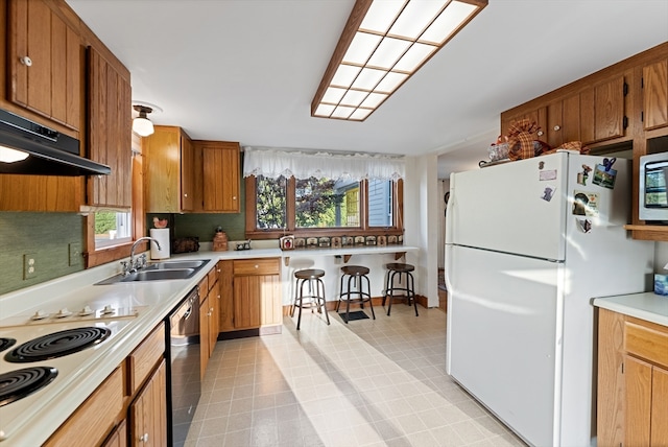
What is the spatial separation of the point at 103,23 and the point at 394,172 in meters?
3.40

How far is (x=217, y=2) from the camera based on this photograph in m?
1.18

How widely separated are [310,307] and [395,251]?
53.3 inches

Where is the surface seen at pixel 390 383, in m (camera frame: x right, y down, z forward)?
(0.46, 1.29, 2.24)

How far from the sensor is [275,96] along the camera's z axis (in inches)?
82.3

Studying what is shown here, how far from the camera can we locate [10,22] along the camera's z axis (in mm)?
942

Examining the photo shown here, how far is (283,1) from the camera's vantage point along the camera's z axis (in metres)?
1.17

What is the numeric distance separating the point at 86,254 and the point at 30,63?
46.8 inches

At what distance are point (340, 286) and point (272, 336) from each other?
47.6 inches

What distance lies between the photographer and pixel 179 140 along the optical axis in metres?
2.74

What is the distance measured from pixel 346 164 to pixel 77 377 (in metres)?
3.47

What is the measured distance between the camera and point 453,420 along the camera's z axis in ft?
6.05

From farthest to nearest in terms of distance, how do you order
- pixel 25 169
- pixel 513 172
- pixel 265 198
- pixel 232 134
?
pixel 265 198 → pixel 232 134 → pixel 513 172 → pixel 25 169

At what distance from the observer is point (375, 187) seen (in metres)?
4.25

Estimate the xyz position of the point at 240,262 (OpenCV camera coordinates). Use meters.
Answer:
(-1.02, 0.43, 3.02)

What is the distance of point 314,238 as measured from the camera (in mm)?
3906

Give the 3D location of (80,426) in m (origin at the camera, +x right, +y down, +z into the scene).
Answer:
(-0.68, 0.55, 0.75)

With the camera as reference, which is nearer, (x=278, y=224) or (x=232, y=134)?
(x=232, y=134)

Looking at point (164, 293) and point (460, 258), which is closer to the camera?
point (164, 293)

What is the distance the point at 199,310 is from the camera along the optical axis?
6.57 ft

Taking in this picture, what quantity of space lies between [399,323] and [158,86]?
133 inches

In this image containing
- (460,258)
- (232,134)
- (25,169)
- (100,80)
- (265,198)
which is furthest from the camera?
(265,198)

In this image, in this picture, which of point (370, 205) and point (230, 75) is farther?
point (370, 205)
